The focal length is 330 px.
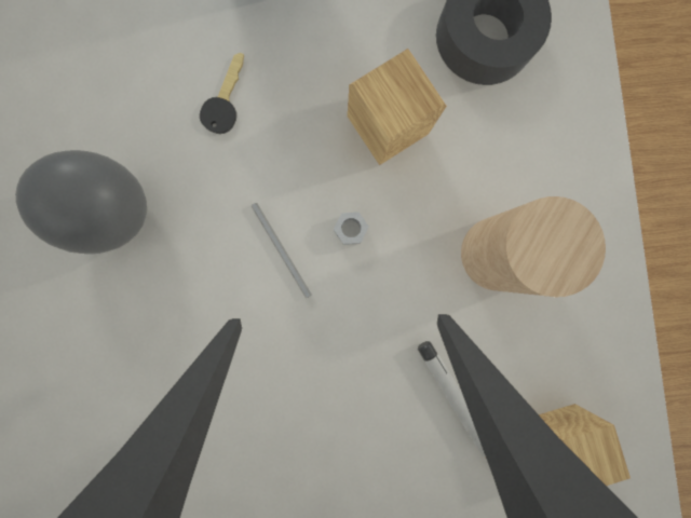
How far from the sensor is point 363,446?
0.207 meters

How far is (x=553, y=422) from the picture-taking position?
199mm

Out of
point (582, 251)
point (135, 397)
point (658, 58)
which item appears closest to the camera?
point (582, 251)

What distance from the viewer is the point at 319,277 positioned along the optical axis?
0.695ft

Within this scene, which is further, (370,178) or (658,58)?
(658,58)

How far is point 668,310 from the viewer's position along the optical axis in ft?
3.293

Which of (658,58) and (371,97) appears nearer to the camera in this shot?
(371,97)

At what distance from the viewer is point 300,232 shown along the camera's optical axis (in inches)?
8.38

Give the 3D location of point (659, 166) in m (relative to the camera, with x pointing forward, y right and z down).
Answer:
(1.025, 0.987, -0.290)

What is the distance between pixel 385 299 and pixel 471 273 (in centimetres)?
5.7

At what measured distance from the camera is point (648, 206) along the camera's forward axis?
40.07 inches

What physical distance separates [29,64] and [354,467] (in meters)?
0.336

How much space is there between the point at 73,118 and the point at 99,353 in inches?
6.04

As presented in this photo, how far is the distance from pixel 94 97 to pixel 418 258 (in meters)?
0.237

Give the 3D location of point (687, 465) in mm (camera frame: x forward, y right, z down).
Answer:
(983, 1031, 624)

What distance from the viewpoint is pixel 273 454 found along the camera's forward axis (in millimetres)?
206

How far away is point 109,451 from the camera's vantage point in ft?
0.667
